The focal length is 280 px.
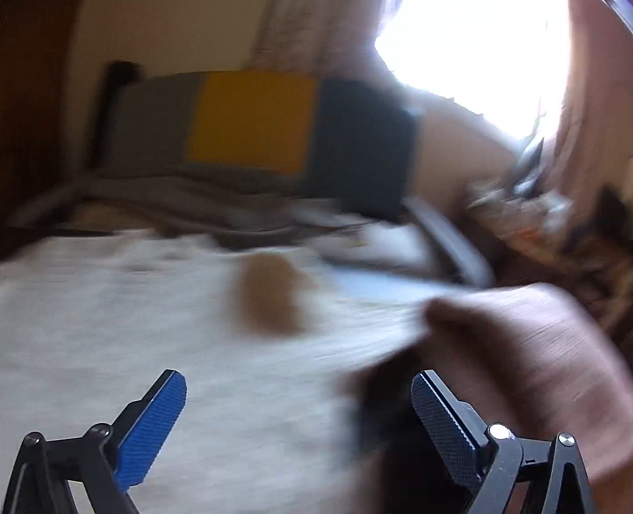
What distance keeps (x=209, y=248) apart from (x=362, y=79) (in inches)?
32.01

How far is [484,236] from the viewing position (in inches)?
42.42

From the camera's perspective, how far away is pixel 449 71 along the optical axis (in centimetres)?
98.3

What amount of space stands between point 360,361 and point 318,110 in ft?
2.595

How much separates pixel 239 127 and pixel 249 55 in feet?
1.330

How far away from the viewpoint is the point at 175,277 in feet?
0.851

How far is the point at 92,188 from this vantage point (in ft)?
2.069

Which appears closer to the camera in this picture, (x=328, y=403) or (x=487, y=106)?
(x=328, y=403)

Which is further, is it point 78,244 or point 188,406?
point 78,244

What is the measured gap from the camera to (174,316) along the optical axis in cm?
21.6

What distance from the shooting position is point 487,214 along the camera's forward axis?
100.9cm

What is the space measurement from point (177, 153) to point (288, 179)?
14.72 inches

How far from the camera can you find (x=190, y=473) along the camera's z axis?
111 millimetres

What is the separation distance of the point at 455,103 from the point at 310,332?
4.202 ft

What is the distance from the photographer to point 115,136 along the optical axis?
0.731 m

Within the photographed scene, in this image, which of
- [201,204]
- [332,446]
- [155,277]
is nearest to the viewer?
[332,446]

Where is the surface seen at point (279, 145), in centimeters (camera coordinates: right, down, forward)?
(-10.8, -34.4, 80.1)

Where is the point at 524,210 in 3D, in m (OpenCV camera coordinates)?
(0.892, -0.225, 0.939)

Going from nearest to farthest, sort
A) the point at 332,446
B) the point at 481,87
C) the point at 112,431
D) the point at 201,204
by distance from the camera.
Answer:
the point at 112,431
the point at 332,446
the point at 201,204
the point at 481,87

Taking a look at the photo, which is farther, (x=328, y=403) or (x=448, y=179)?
(x=448, y=179)

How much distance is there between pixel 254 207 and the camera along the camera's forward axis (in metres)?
0.680

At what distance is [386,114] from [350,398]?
0.884 meters

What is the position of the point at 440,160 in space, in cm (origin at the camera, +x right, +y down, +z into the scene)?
(56.0, -44.3, 111.7)
